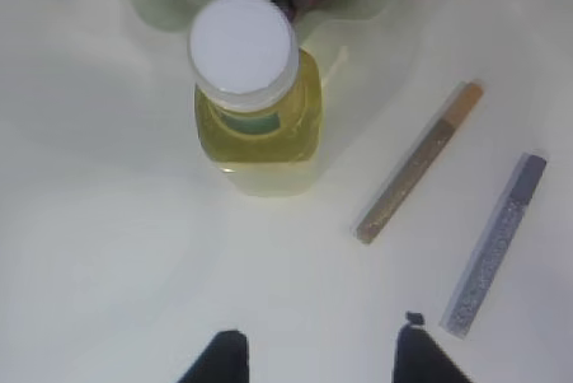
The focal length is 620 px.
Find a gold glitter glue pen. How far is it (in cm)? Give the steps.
Location: (456, 113)
Edge pixels: (361, 239), (478, 84)
Span in the image = √((478 - 361)² + (239 - 84)²) = 194 px
Physical span ≈ 13.1 cm
Distance from the camera = focal length · physical span / span in the image = 620 · 13.1 / 194 = 41.9 cm
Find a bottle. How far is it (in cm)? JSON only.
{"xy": [259, 96], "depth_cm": 23.0}
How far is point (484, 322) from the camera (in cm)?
41.4
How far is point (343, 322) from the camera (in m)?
0.413
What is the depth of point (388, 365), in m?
0.410
